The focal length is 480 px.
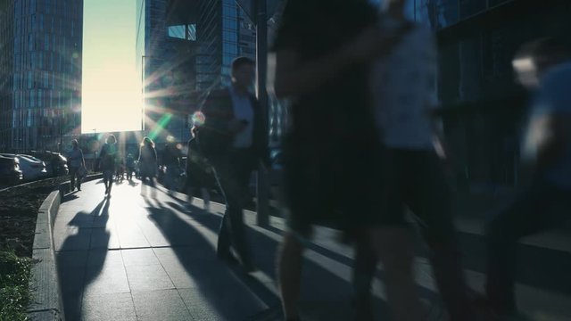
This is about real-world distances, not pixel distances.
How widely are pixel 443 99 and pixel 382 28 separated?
1765 cm

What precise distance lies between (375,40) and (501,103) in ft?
53.2

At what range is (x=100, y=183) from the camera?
22.0 metres

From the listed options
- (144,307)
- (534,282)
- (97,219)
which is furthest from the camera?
(97,219)

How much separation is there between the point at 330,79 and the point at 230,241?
3.14 m

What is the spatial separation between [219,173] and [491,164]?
14925 mm

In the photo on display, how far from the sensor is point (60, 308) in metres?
2.79

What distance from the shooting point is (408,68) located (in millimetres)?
1793

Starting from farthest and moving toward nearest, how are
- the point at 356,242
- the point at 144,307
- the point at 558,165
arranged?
the point at 144,307
the point at 558,165
the point at 356,242

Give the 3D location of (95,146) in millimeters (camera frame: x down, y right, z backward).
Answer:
(-1130, -15490, -39312)

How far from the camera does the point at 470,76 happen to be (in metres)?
17.5

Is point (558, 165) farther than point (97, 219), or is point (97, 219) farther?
point (97, 219)

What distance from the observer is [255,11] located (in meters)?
6.81

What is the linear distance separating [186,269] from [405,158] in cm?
292

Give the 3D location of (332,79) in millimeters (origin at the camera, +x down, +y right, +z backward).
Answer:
(-272, 158, -1618)

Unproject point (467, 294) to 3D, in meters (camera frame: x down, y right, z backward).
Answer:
(0.55, 0.75, -1.97)

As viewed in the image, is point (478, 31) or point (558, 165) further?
point (478, 31)

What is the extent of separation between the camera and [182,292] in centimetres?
347

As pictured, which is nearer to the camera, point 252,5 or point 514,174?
point 252,5

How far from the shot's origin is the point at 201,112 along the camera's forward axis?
3963 millimetres

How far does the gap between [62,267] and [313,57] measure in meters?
3.53

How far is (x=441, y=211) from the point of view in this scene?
182 cm

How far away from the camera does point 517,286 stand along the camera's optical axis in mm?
3650
